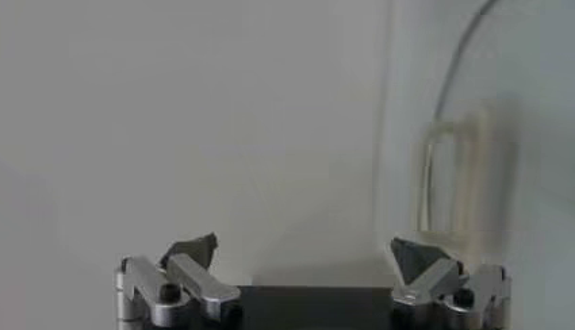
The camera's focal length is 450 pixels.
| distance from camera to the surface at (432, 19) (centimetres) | 46.8 |
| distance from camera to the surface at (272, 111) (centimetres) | 68.9 |
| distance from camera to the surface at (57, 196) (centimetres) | 71.8 |
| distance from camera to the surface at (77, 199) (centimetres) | 71.9 |
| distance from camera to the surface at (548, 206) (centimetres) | 28.1 |
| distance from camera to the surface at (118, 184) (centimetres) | 71.3 |
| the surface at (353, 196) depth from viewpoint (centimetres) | 71.2 |
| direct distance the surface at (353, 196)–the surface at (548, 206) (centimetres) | 43.6 |
